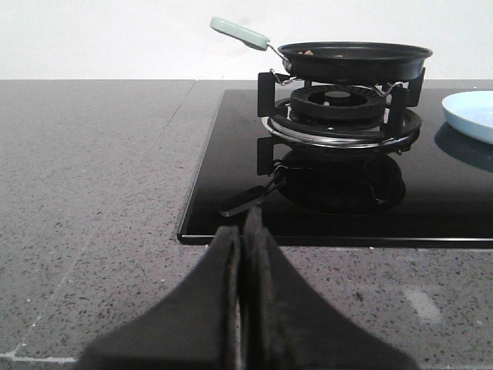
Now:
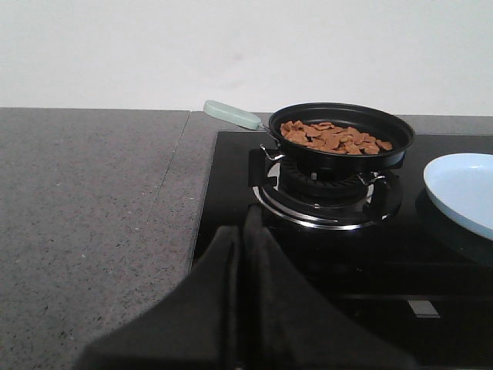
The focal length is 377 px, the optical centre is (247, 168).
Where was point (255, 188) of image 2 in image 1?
[264, 119]
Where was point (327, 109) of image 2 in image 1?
[338, 48]
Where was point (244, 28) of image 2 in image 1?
out of view
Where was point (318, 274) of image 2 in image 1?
[336, 179]
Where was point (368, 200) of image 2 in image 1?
[385, 120]
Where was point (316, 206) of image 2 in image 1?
[331, 129]
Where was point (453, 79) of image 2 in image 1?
[464, 39]
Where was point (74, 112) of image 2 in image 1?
[79, 82]
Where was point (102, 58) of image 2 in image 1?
[108, 25]
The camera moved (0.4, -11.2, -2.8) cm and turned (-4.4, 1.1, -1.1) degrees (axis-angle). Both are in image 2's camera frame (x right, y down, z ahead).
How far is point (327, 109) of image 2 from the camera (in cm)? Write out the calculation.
Same point in image 1: (338, 48)
Lens distortion: small
With the camera's turn undone = (338, 48) rotated by (4.4, -1.1, 1.1) degrees = (335, 18)
Parallax in y = 18 - 109 = -91 px
Pixels from centre = 18 - 168 = -150 px
Depth = (focal length * move down - pixels from centre * move ahead) / parallax = (377 * (-11.2) - (-150) * (-2.8)) / (-91) = (-4222.4 - 420) / (-91) = -4642.4 / (-91) = 51.0 cm
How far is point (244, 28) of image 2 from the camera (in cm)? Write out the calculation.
Same point in image 1: out of view, so can't triangulate
Estimated depth: about 65.1 cm
